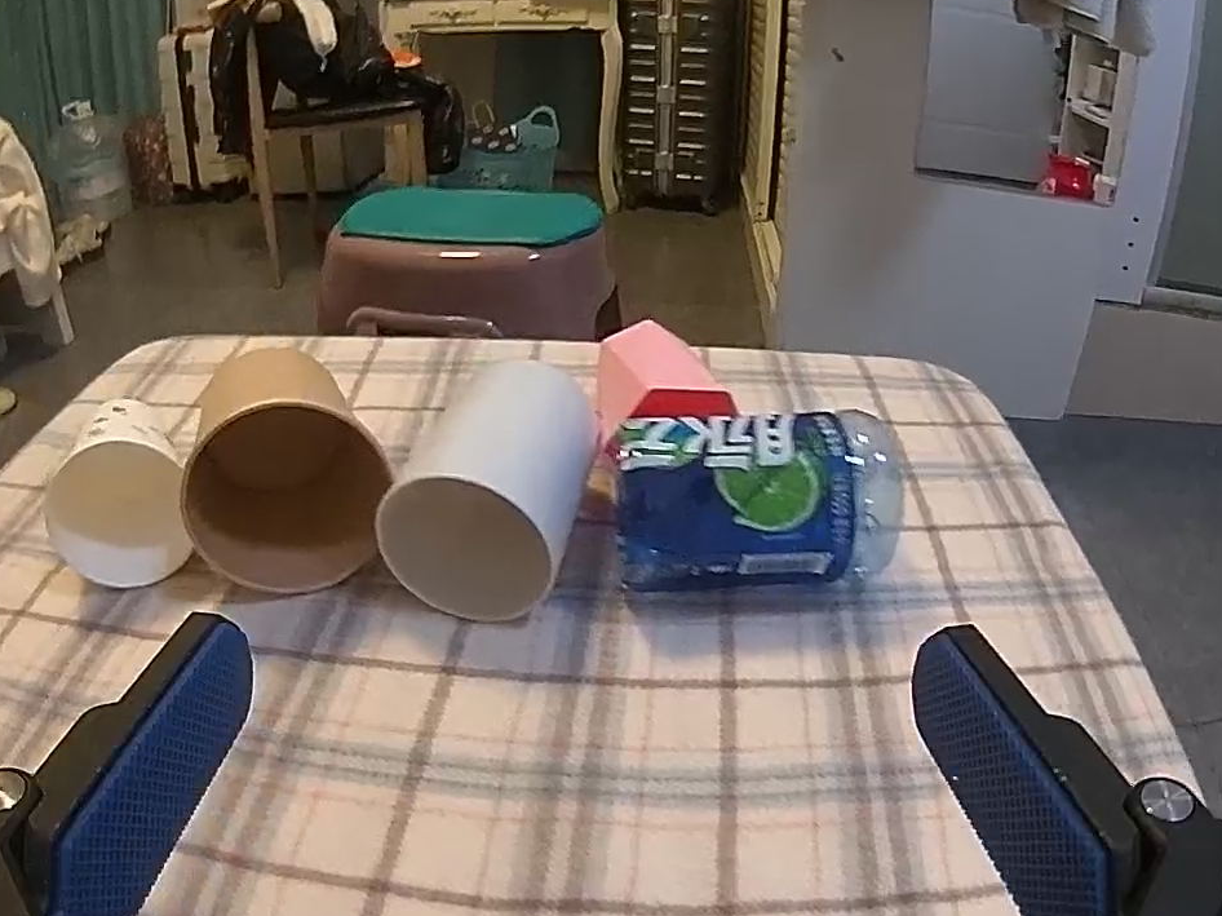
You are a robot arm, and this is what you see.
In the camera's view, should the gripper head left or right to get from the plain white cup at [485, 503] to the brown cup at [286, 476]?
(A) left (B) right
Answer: A
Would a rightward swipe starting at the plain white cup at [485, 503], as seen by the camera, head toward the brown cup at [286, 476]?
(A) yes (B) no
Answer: B
